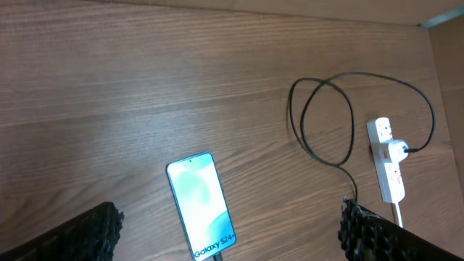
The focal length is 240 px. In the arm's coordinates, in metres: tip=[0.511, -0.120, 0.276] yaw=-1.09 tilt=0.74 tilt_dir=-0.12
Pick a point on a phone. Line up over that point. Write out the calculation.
Phone: at (192, 173)
Where the gripper would land: (143, 176)
Gap right in the picture ~ 0.072 m
Gap up in the picture ~ 0.003 m
Picture right, in the arm's axes = (cos(yaw), sin(yaw)) = (cos(-1.09), sin(-1.09)) = (0.462, -0.887)
Picture up, in the arm's axes = (-sin(yaw), cos(yaw)) = (0.887, 0.462)
Move = gap right * picture right + gap up * picture up = 0.072 * (0.462, -0.887) + 0.003 * (0.887, 0.462) = (0.036, -0.062) m
Target = tip + move = (0.511, -0.120) + (0.036, -0.062) = (0.547, -0.182) m
Length of the move = sqrt(0.036**2 + (-0.062)**2) = 0.072 m
Lined up before the move (within 0.02 m)? 0.072 >= 0.02, so no
